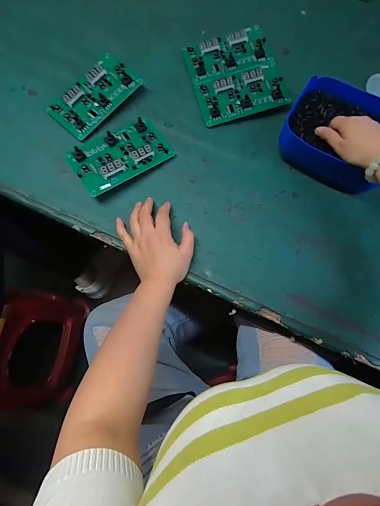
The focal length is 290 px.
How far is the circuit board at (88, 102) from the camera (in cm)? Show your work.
Edges: (62, 126), (125, 66)
Real span ≈ 16.6 cm
Apparent span = √((125 - 62)² + (126 - 66)²) = 87 px
Depth = focal length · real span / apparent span = 290 · 16.6 / 87 = 55.3 cm
